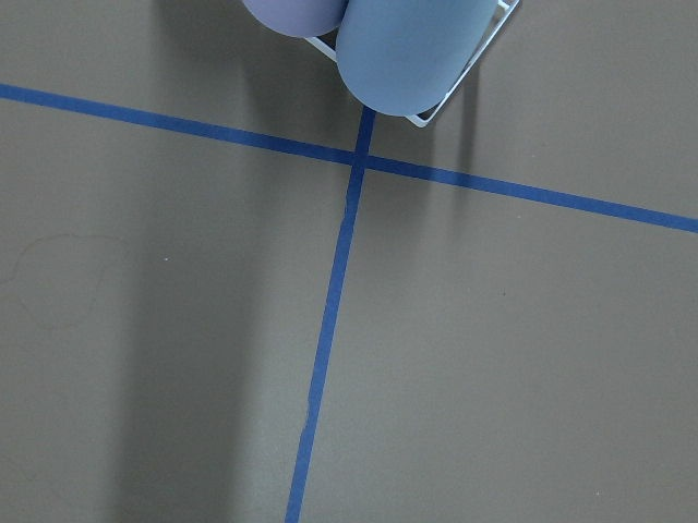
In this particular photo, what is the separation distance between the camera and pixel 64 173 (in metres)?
0.372

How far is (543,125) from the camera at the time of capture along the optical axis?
15.32 inches

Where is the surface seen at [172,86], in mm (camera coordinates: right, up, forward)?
(-131, 129, 374)

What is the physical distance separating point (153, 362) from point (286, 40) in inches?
10.33

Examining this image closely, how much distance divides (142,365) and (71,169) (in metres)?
0.156

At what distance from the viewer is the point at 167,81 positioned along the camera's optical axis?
1.227ft

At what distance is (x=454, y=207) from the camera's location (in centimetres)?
38.8

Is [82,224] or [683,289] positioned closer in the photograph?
[82,224]

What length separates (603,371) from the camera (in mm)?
397

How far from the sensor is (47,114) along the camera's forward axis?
37.0 cm

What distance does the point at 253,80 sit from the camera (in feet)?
1.237

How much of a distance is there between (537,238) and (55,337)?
0.374 metres

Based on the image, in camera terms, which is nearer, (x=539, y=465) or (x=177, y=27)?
(x=177, y=27)

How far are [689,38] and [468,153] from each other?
0.652 feet

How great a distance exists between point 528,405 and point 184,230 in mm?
298

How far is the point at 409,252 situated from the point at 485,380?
0.385 feet

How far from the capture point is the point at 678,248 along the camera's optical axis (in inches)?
15.65

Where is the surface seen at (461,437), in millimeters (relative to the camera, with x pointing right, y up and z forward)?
(88, -139, 394)

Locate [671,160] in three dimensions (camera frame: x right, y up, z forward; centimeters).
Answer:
(25.4, 7.8, 39.5)

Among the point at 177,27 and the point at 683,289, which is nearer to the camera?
the point at 177,27

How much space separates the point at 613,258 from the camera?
1.296ft
